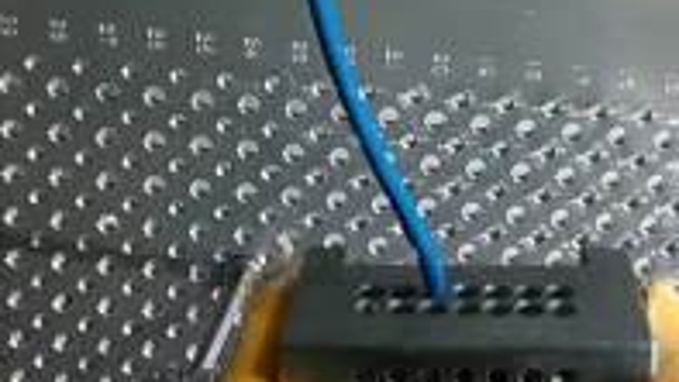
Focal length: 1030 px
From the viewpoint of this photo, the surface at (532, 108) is 44 cm away.
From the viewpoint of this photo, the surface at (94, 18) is 44 cm away.
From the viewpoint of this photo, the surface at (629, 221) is 45 cm away.
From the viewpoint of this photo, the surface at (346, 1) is 43 cm away.
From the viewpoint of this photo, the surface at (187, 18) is 44 cm away.
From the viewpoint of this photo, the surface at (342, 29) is 44 cm away.
